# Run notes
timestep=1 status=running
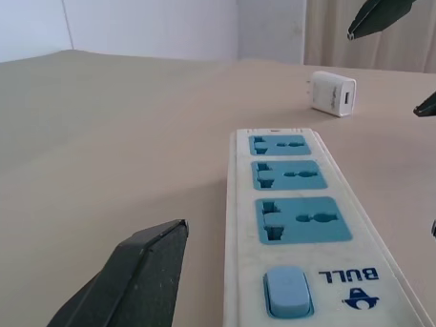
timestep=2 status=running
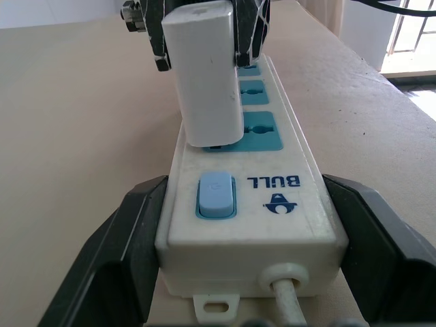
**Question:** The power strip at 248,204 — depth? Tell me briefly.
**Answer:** 8.6 cm from the camera.

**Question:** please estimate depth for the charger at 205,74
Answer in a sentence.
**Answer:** The camera is 8.8 cm from the charger at 205,74.

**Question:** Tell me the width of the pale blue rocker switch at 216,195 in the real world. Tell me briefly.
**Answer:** Around 1.2 cm, I'd say.

